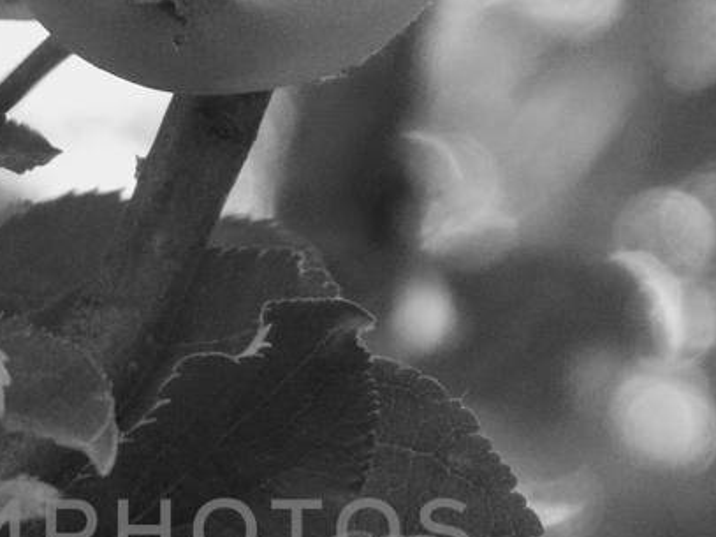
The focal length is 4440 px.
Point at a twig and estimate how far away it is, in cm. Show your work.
Pixel: (169, 238)
Opposite edges: (118, 421), (226, 94)
Size in pixels = sqrt((226 - 118)**2 + (421 - 94)**2) = 344 px
Physical size ~ 3.8 cm
Depth = focal length * physical size / size in pixels = 4440 * 3.8 / 344 = 49.0 cm
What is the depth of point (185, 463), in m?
0.471
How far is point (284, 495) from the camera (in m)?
0.470
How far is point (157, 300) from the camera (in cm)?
48.4
